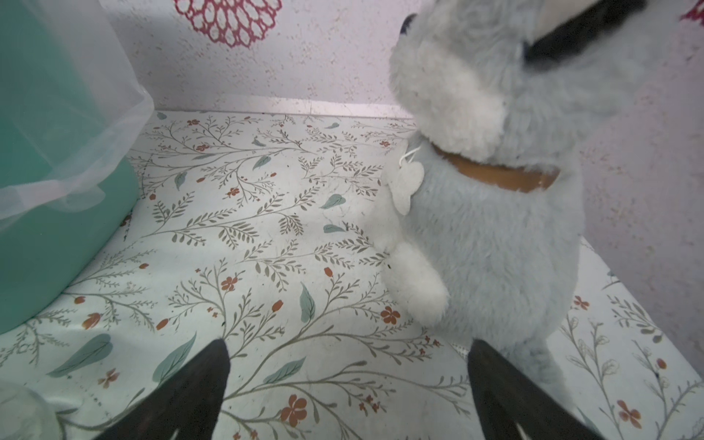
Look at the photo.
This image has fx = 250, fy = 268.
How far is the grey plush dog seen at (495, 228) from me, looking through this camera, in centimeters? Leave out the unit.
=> 13.3
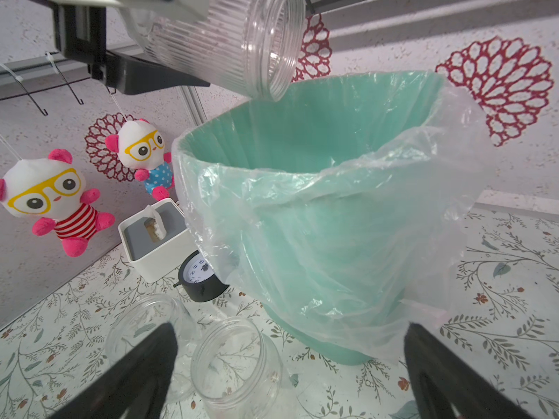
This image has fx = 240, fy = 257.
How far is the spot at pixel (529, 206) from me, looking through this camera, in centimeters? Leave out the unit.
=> 39.9
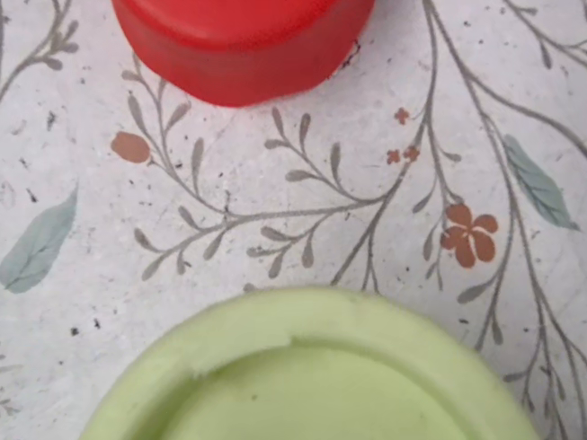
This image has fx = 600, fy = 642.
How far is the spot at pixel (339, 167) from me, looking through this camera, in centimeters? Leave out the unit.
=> 16.1
